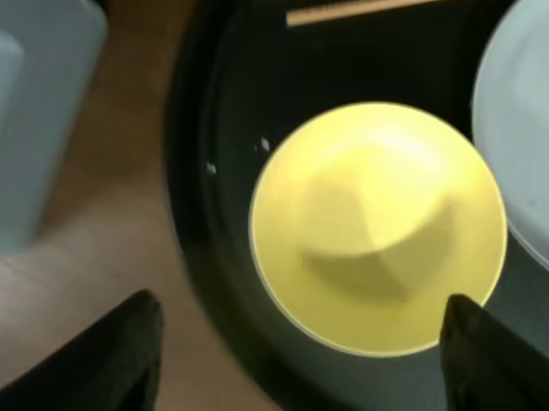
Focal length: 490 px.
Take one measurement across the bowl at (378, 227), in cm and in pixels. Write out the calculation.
True span ≈ 12.5 cm
Edge pixels: (282, 310), (471, 145)
Span in pixels = √((471 - 282)² + (310 - 145)²) = 251 px
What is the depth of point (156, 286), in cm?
30.0
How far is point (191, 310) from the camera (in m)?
0.30
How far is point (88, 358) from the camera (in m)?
0.07
